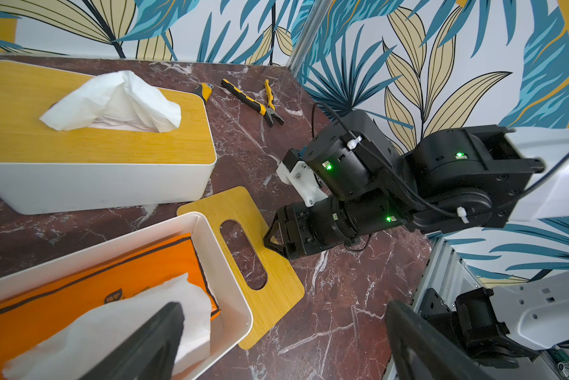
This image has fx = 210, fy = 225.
What's the horizontal offset of the tissue box at pixel (49, 170) from the tool tip in this view (millimeters)? A rough figure will do. -> Left by 221 millimeters
In the approach direction, what's the distance between the fingertips and the orange pack (millimeters)? A rough figure will do. -> ~63 millimeters
What's the planar correction from the current tool axis to the yellow lid (millimeters)? A rough figure will do. -> Left by 188 millimeters and up by 24 millimeters
How much does the wrist need to advance for the fingertips to be even with the yellow lid (millimeters)? A rough figure will do. -> ~160 millimeters
